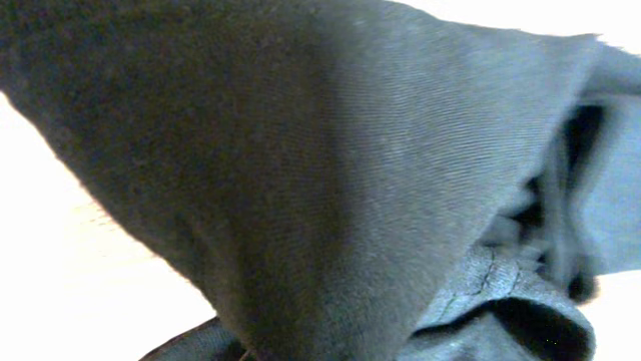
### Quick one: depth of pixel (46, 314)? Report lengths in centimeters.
20.0 cm

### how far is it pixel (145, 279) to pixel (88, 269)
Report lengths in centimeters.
3.3 cm

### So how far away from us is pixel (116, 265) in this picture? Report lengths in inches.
7.8 in

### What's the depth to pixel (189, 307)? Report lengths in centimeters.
21.4 cm

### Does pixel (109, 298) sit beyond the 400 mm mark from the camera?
no

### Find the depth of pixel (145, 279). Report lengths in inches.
8.0 in

